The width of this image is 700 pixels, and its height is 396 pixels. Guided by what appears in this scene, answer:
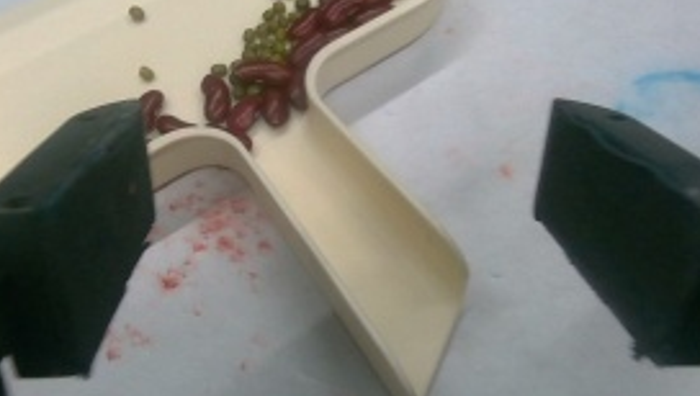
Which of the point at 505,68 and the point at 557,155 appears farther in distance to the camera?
the point at 505,68

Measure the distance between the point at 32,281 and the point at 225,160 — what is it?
0.287 feet

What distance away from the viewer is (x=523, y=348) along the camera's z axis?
0.132m

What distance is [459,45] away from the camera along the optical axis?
0.176 m

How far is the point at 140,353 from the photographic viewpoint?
0.439ft

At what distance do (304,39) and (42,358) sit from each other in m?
0.124

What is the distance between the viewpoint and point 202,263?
0.144 meters

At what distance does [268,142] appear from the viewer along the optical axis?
0.161 m

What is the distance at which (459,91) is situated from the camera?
0.550 feet

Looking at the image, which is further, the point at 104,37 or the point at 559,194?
the point at 104,37

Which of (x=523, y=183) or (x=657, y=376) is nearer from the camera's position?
(x=657, y=376)

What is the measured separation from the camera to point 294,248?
0.474 ft

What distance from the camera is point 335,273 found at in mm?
136

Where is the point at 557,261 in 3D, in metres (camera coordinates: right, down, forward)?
(0.051, 0.015, 0.142)

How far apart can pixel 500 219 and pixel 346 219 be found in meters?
0.040

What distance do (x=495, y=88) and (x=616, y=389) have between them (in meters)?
0.086

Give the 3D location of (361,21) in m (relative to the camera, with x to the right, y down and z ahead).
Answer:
(0.004, -0.056, 0.176)

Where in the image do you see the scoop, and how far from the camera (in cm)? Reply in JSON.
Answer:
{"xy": [158, 83], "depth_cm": 17.3}
